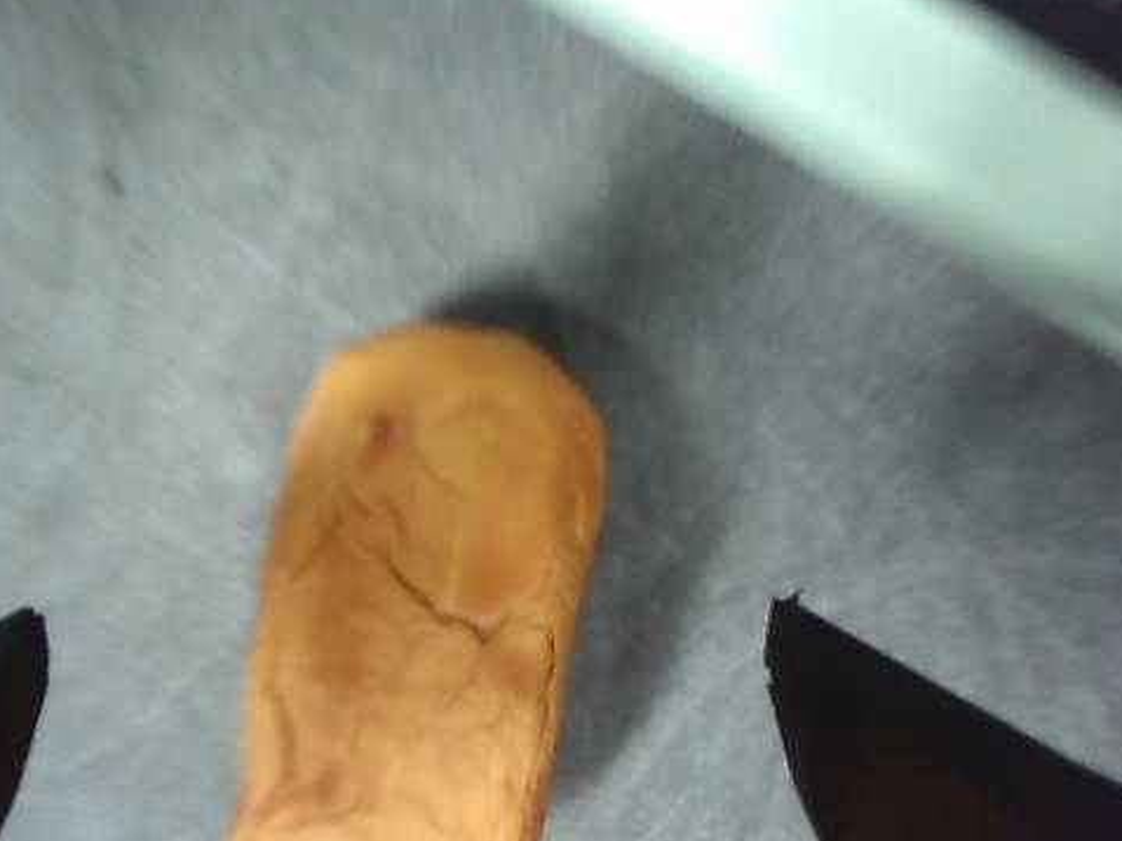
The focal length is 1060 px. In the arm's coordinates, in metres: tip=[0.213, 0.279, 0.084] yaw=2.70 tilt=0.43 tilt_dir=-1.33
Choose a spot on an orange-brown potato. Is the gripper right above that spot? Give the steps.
Orange-brown potato: at (437, 517)
Where the gripper would land: (441, 614)
Gap right in the image ≈ -0.002 m
Gap up in the image ≈ 0.013 m
Image right, in the arm's axes = (cos(yaw), sin(yaw)) = (cos(2.70), sin(2.70)) = (-0.904, 0.427)
Image up, in the arm's axes = (-sin(yaw), cos(yaw)) = (-0.427, -0.904)
Move = gap right × image right + gap up × image up = -0.002 × (-0.904, 0.427) + 0.013 × (-0.427, -0.904) = (-0.004, -0.013) m
New position = tip + move = (0.213, 0.279) + (-0.004, -0.013) = (0.209, 0.266) m
Length of the move = √((-0.004)² + (-0.013)²) = 0.014 m
Lined up (within 0.02 m)? 0.014 < 0.02, so yes
